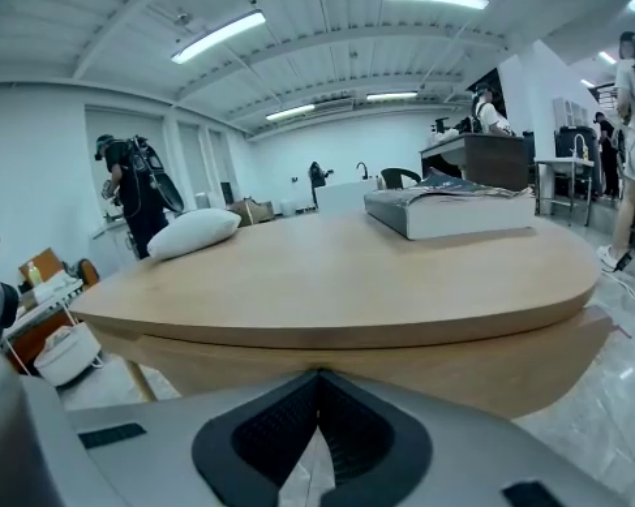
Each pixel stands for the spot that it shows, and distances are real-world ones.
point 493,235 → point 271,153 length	6039mm.
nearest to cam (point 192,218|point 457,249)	Point 457,249.
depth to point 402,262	140mm.
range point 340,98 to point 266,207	3328mm.
